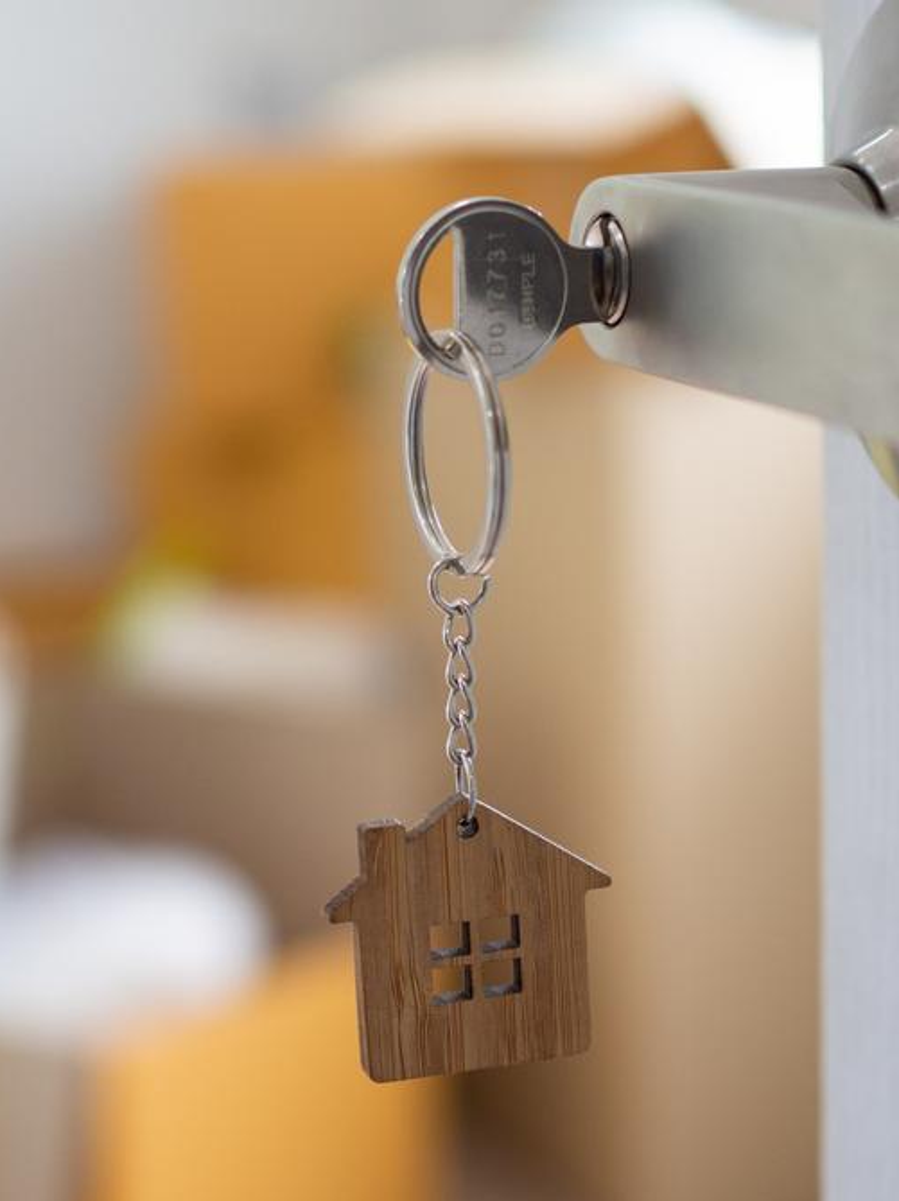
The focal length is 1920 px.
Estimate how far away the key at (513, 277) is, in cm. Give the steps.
Opposite edges: (396, 291), (631, 291)
Real span ≈ 3.3 cm
Apparent span = 631 − 396 = 235 px
Depth = focal length × real span / apparent span = 1920 × 3.3 / 235 = 27.0 cm
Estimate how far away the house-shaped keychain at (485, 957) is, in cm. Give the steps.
Opposite edges: (454, 796), (452, 1076)
Real span ≈ 4.3 cm
Apparent span = √((454 − 452)² + (1076 − 796)²) = 280 px
Depth = focal length × real span / apparent span = 1920 × 4.3 / 280 = 29.5 cm
